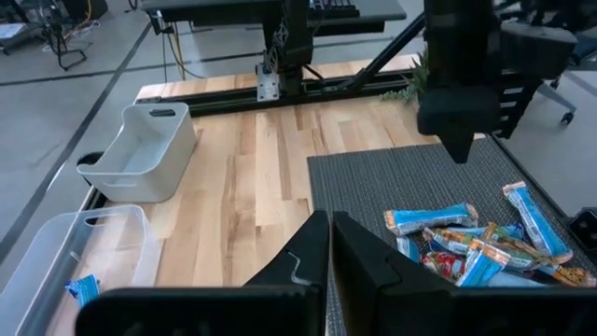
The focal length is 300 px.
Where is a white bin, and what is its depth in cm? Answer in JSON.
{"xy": [121, 178], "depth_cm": 48.0}
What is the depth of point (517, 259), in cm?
35.6
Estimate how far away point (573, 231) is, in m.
0.42
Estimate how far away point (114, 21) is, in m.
3.61
